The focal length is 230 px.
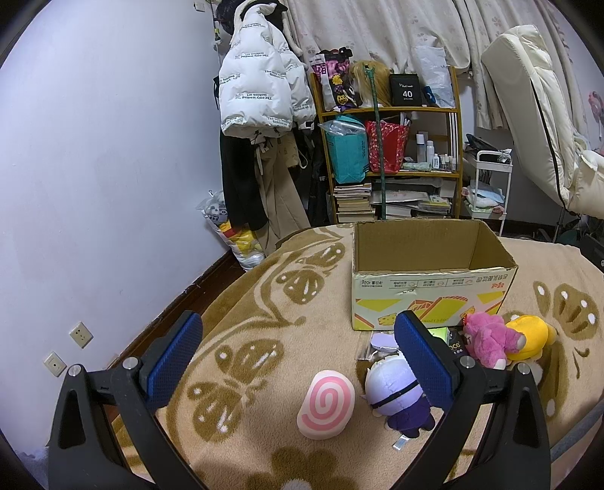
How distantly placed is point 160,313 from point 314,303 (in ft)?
3.10

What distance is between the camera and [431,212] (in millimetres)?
1070

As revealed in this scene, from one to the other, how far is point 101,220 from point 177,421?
2.789 feet

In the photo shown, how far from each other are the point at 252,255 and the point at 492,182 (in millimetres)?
1399

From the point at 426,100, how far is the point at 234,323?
120.0 cm

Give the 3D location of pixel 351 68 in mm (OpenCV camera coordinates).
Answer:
(260, -879, 883)

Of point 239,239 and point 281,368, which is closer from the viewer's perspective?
point 281,368

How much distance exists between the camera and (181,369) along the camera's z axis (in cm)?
7.7

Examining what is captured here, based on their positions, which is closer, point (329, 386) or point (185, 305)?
point (329, 386)

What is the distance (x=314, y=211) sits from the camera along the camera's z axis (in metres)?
1.27

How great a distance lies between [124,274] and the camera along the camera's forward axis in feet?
2.63

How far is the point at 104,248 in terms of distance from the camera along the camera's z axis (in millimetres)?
708

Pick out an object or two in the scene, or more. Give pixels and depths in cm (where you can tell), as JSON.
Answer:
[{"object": "shelf", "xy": [402, 175], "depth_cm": 102.3}, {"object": "open cardboard box", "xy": [430, 292], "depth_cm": 25.7}, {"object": "pink plush", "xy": [487, 339], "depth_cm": 19.4}, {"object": "white-and-purple doll", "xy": [396, 396], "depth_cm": 19.2}, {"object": "pink swirl cushion", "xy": [327, 409], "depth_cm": 19.5}, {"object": "yellow plush", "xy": [529, 336]}]

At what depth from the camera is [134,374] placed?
0.05 metres

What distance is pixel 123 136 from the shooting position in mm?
700

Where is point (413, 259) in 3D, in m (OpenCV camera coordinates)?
(0.213, 0.025, 0.396)

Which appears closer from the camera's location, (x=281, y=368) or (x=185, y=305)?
(x=281, y=368)

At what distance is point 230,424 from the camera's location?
22.7 centimetres
